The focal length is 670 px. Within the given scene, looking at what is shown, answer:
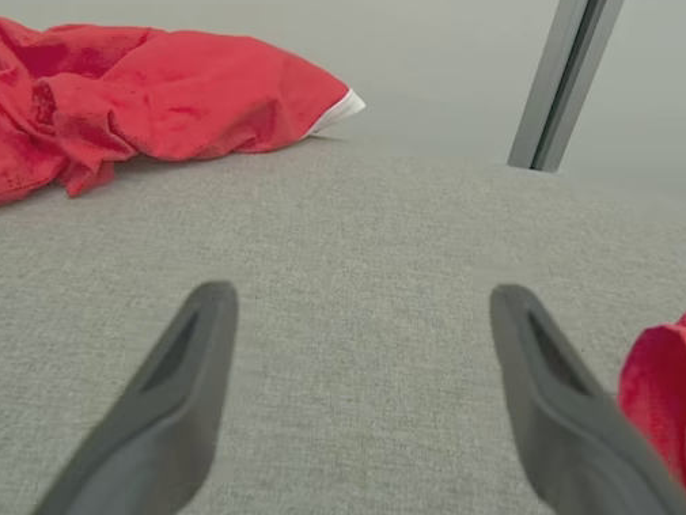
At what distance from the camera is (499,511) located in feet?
0.73

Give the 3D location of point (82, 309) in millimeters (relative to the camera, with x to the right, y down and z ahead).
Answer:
(-108, 22, 284)

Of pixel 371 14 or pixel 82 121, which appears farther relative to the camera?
pixel 371 14

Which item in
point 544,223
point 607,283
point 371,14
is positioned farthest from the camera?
point 371,14

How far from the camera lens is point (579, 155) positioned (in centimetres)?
78.9

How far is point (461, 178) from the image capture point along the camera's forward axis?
45.3cm

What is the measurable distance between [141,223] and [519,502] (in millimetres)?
224

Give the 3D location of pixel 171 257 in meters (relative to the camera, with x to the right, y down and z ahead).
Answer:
(-0.081, 0.000, 0.321)

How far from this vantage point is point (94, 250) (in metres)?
0.32

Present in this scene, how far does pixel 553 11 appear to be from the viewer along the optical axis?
27.51 inches

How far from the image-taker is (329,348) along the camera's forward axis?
0.911 ft

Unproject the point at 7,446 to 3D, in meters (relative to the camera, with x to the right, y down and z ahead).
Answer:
(-0.112, 0.063, 0.227)

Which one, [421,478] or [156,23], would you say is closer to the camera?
[421,478]

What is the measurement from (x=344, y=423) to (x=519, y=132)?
608mm

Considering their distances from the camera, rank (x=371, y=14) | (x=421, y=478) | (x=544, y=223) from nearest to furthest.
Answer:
(x=421, y=478) < (x=544, y=223) < (x=371, y=14)

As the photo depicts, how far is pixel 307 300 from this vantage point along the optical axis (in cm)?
30.2

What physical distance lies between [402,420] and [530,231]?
0.18 metres

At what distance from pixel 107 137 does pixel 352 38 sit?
0.44m

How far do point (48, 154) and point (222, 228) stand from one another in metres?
0.10

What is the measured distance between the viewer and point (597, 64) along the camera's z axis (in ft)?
2.39

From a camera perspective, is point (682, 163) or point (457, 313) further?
point (682, 163)

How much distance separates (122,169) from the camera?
0.39 meters

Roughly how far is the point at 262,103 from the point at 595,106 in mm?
482
